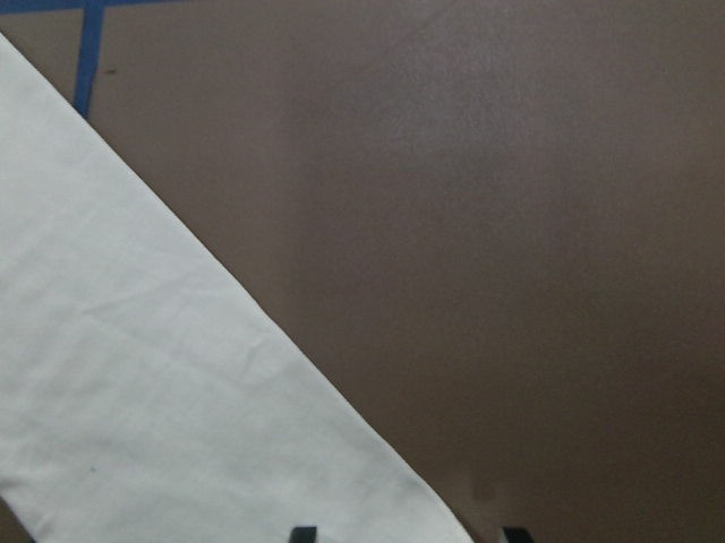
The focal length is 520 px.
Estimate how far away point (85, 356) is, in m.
0.215
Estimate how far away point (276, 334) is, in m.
0.206
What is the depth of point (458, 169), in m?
0.206
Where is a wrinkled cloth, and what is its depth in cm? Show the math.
Pixel: (164, 417)
Edges: (8, 501), (240, 284)
Size in pixels = sqrt((240 - 8)^2 + (501 - 284)^2) = 318 px
True size: about 12.9 cm
Distance = focal length * true size / size in pixels = 520 * 12.9 / 318 = 21.1 cm
